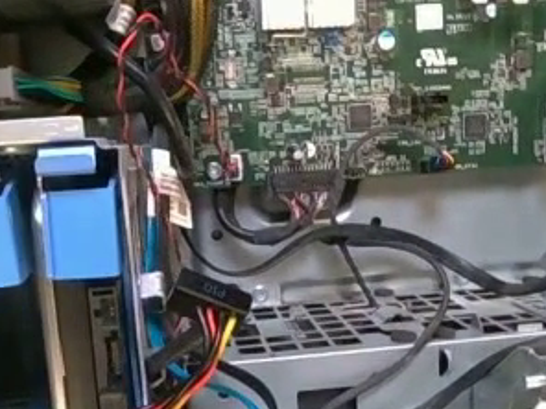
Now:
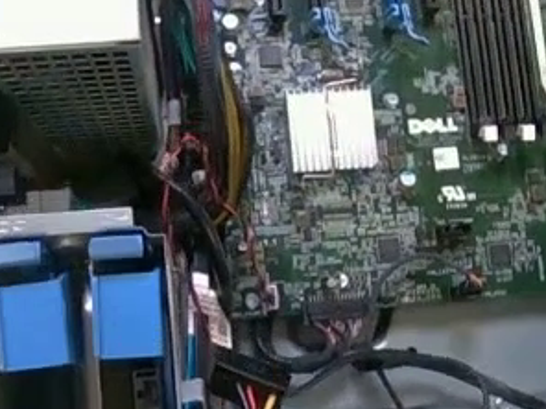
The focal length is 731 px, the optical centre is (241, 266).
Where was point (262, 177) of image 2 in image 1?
[228, 34]
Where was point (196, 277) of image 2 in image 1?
[156, 154]
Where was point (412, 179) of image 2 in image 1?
[390, 41]
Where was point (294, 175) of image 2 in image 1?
[263, 33]
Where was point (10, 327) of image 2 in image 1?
out of view
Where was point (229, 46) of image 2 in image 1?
out of view
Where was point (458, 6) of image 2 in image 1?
out of view
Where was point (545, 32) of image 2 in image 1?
out of view
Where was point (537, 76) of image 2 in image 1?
out of view
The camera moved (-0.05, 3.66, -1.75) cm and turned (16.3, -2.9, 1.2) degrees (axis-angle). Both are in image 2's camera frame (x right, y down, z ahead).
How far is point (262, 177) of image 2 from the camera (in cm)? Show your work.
In image 1: (228, 34)
Lens distortion: small
Without the rotation = (228, 34) rotated by (-16.3, 2.9, -1.2) degrees = (262, 249)
Disparity in y = 249 - 177 = 72 px
Pixels from centre = 249 - 266 = -17 px
Depth = (focal length * move down - pixels from centre * move ahead) / disparity = (731 * 3.66 - (-17) * (-1.75)) / 72 = (2675.46 - 29.75) / 72 = 2645.71 / 72 = 36.7 cm
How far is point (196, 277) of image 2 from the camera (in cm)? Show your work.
In image 1: (156, 154)
Lens distortion: small
Without the rotation = (156, 154) rotated by (-16.3, 2.9, -1.2) degrees = (194, 365)
Disparity in y = 365 - 277 = 88 px
Pixels from centre = 365 - 266 = 99 px
Depth = (focal length * move down - pixels from centre * move ahead) / disparity = (731 * 3.66 - 99 * (-1.75)) / 88 = (2675.46 - (-173.25)) / 88 = 2848.71 / 88 = 32.4 cm
